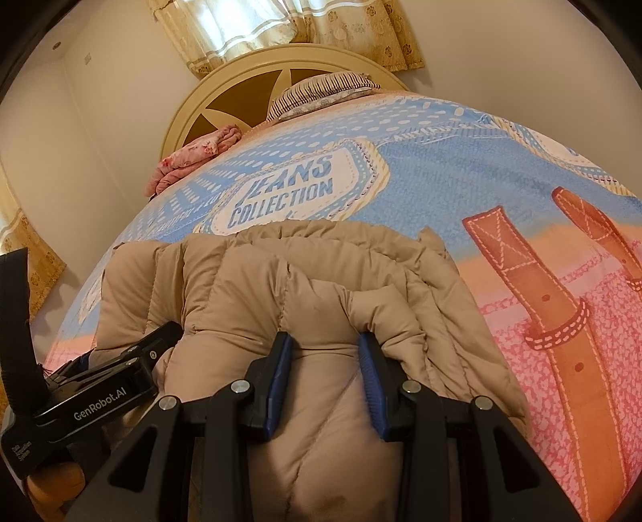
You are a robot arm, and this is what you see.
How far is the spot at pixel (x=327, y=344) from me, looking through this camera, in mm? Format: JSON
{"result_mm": 116}
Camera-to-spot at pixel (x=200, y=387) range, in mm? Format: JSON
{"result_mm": 92}
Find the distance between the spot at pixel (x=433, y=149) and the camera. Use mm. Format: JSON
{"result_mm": 305}
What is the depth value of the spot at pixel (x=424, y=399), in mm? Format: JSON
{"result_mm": 66}
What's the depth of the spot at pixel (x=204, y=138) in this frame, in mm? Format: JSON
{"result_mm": 1083}
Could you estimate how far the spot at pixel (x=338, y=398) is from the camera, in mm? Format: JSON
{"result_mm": 92}
